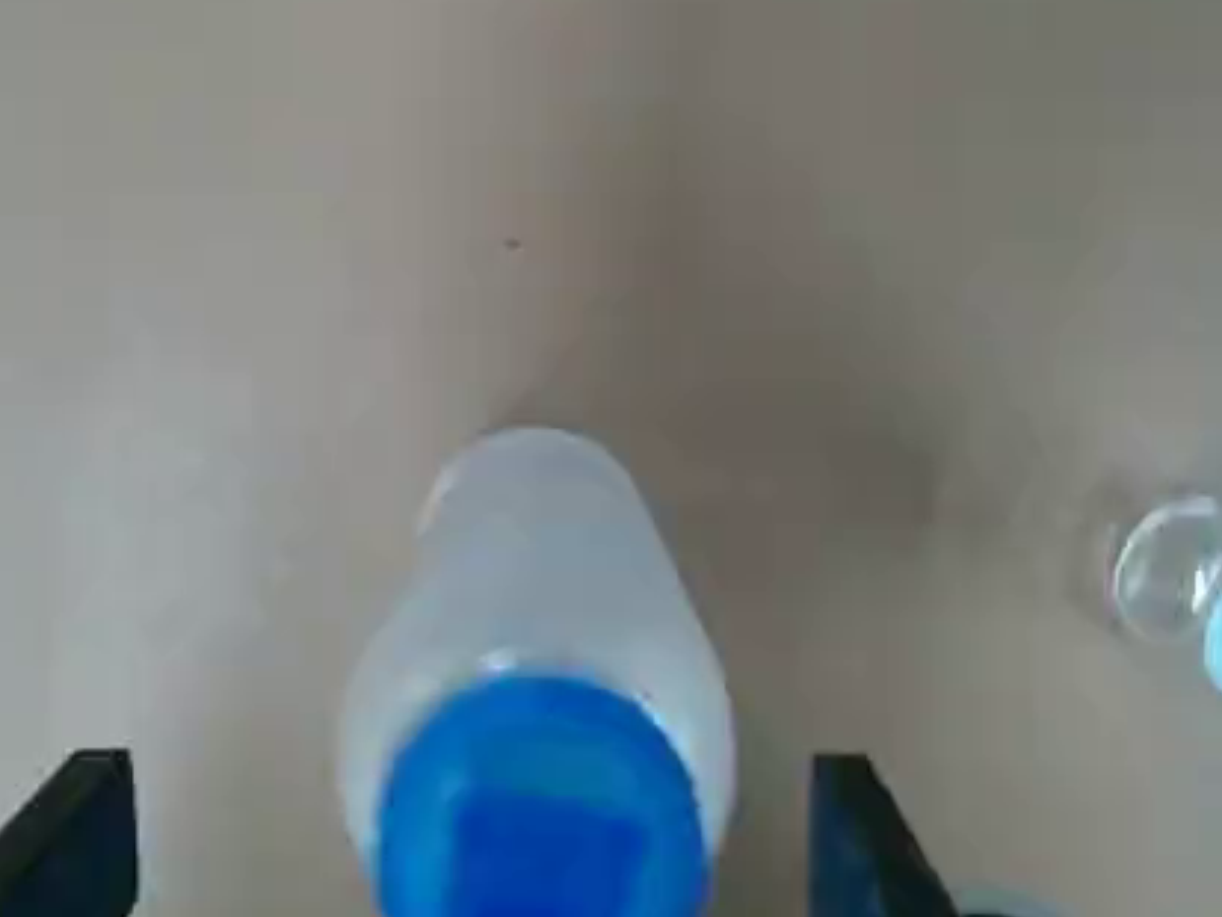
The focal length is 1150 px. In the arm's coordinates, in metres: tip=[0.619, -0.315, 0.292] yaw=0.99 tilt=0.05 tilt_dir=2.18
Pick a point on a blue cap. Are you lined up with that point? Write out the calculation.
Blue cap: pixel (537, 859)
Spot straight below the gripper: (485, 728)
Offset right in the image ≈ 0.008 m
Offset up in the image ≈ -0.013 m
Image right, in the arm's axes = (cos(yaw), sin(yaw)) = (cos(0.99), sin(0.99)) = (0.549, 0.836)
Image up, in the arm's axes = (-sin(yaw), cos(yaw)) = (-0.836, 0.549)
Move = offset right · image right + offset up · image up = 0.008 · (0.549, 0.836) + (-0.013) · (-0.836, 0.549) = (0.015, 0.000) m
Target = tip + move = (0.619, -0.315) + (0.015, 0.000) = (0.634, -0.315) m
Distance to move = √(0.015² + 0.000²) = 0.015 m
Lined up (within 0.02 m)? 0.015 < 0.02, so yes
